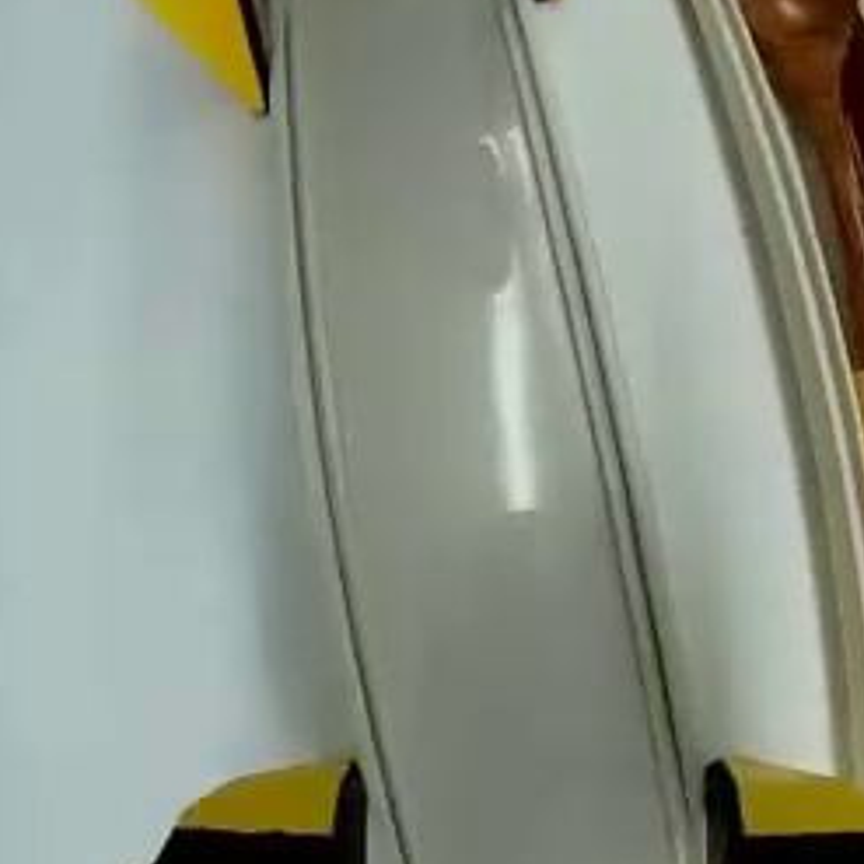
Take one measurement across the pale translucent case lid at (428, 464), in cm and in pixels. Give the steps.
Actual size ≈ 5.2 cm
Edge pixels: (323, 485), (615, 429)
Apparent size = √((615 - 323)² + (485 - 429)²) = 297 px
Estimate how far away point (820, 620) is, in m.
0.124
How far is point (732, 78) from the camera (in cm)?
12.9
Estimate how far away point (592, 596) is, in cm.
12.3
